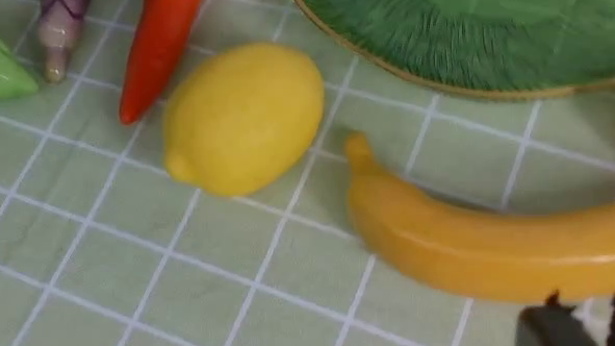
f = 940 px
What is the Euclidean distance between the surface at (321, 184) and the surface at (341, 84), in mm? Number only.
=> 61
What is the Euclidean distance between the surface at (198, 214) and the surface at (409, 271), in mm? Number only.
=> 112
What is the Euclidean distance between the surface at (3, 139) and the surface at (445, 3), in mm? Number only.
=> 254
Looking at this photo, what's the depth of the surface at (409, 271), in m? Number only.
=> 0.433
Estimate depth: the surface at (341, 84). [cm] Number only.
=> 50.4
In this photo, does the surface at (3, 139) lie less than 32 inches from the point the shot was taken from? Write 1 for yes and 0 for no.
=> 1
